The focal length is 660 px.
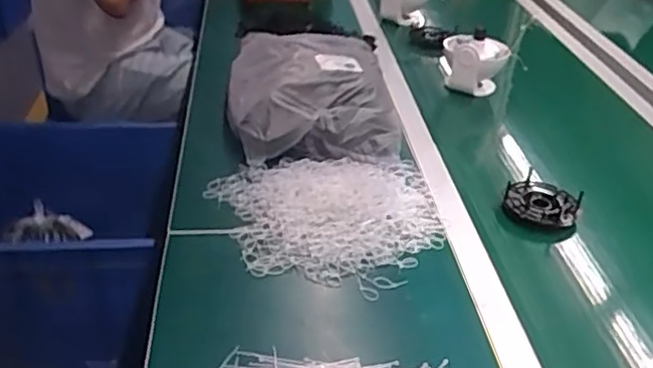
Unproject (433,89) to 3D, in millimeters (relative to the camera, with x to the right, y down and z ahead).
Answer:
(212, -186, 1305)

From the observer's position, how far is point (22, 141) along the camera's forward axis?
4.400 feet

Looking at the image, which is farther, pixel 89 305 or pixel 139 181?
pixel 139 181

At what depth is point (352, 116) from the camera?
99.8cm

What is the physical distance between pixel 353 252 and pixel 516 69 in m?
0.63

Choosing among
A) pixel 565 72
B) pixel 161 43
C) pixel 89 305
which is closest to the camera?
pixel 89 305

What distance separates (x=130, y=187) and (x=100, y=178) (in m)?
0.06

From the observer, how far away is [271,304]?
724 mm

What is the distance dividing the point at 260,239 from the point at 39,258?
0.45 meters

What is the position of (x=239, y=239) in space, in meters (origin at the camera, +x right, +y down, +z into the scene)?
(-0.106, 0.068, 0.804)

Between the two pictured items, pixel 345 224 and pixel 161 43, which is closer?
pixel 345 224

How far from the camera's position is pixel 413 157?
1000 mm

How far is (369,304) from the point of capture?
733 millimetres

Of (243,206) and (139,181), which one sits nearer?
(243,206)

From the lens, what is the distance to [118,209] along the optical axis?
137.4cm

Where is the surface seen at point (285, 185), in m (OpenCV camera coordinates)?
(-0.055, 0.002, 0.893)

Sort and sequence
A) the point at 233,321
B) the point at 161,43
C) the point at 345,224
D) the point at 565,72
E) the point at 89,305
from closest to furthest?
1. the point at 233,321
2. the point at 345,224
3. the point at 89,305
4. the point at 565,72
5. the point at 161,43

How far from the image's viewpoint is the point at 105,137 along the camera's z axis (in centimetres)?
135.2

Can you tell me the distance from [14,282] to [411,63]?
3.180ft

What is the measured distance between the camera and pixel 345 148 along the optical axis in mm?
976

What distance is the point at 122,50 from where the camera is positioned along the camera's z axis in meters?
1.41

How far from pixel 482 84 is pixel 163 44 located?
68.7 cm

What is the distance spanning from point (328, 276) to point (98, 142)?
78.2 cm
